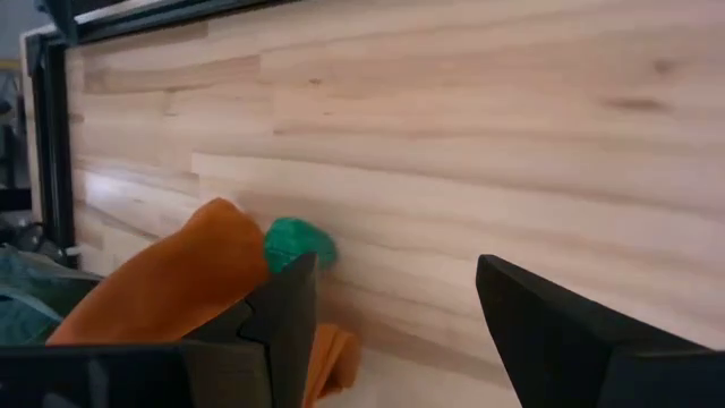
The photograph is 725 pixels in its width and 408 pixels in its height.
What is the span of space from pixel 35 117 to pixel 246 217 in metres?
0.504

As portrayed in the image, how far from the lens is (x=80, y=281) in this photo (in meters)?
0.244

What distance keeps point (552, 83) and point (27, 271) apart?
353 mm

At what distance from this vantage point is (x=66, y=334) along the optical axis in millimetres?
195

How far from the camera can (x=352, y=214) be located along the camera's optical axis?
0.297 m

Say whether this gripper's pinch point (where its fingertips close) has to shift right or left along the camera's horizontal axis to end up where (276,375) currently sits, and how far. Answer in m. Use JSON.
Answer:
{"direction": "left", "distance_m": 0.026}

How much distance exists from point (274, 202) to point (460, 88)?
194 millimetres

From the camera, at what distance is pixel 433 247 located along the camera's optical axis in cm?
26.2

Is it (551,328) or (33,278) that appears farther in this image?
(33,278)

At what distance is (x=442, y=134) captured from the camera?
0.251m

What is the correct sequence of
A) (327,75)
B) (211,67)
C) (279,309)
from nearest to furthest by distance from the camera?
(279,309), (327,75), (211,67)

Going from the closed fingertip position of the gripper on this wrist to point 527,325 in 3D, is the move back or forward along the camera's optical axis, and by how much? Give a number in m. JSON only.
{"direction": "back", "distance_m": 0.027}

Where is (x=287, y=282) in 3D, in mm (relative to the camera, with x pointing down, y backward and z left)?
(17, -82, 17)

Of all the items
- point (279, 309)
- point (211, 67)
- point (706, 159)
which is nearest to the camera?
point (279, 309)

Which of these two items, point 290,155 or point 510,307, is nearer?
point 510,307

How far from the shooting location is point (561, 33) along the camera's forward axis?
8.21 inches

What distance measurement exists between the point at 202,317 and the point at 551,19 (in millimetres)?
297

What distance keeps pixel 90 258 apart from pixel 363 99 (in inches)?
22.01

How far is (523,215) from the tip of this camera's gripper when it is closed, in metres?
0.149

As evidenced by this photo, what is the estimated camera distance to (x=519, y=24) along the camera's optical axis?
22.0 cm

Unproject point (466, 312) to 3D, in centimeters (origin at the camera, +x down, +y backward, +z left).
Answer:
(7.2, -25.3, -7.1)

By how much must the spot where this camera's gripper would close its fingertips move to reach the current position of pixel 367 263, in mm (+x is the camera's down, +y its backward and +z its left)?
(26, -185, 7)

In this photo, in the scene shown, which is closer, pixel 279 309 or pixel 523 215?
pixel 279 309

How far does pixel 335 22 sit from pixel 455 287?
224 millimetres

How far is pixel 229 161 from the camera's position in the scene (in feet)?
1.231

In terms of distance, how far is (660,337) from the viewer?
0.206ft

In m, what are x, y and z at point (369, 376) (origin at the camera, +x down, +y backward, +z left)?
(0.139, -0.302, -0.006)
